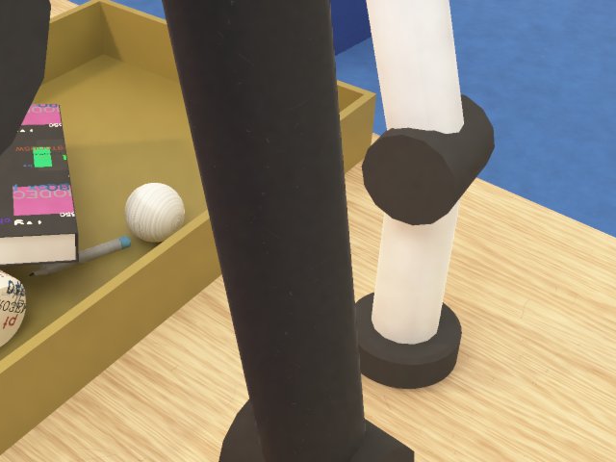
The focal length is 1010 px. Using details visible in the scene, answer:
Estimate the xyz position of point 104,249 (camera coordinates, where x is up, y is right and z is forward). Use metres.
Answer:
(-0.018, -0.190, 0.941)

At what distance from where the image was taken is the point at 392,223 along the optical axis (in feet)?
2.525

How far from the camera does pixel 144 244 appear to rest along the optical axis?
0.965 metres

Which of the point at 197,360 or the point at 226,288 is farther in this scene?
the point at 197,360

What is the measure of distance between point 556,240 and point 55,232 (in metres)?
0.495

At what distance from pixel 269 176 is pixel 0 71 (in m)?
0.179

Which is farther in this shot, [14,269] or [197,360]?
[14,269]

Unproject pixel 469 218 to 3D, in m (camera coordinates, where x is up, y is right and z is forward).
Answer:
(0.013, 0.165, 1.037)

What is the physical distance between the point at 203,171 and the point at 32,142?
1.852 ft

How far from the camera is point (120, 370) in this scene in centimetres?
83.1

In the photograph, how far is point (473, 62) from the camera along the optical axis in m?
2.768

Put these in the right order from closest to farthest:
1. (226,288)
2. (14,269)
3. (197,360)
(226,288) → (197,360) → (14,269)

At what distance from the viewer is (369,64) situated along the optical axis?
8.940 ft

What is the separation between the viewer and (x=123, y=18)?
123.3cm

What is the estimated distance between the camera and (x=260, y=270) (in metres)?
0.453

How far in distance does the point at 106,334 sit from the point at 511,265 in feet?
1.306

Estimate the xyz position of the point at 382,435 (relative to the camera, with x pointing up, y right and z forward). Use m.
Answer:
(-0.122, 0.044, 0.602)

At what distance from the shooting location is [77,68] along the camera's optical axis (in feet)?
4.095

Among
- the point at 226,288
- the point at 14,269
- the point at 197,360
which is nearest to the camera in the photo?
the point at 226,288

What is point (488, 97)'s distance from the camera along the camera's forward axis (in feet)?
8.549

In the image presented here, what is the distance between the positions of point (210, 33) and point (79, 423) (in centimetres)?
49.3

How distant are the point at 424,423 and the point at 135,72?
645 millimetres
